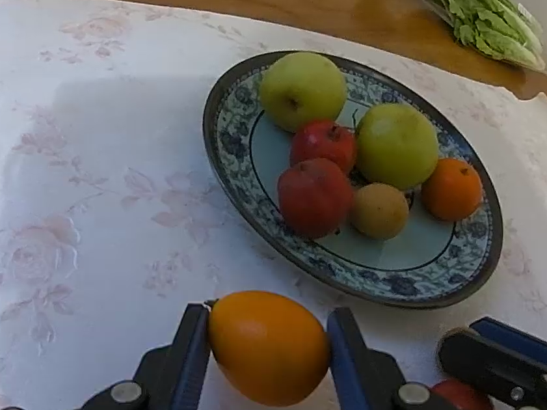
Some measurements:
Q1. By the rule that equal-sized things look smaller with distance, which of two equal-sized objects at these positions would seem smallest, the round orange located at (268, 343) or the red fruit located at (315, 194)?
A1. the red fruit

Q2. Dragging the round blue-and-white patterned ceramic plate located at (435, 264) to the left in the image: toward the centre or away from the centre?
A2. toward the centre

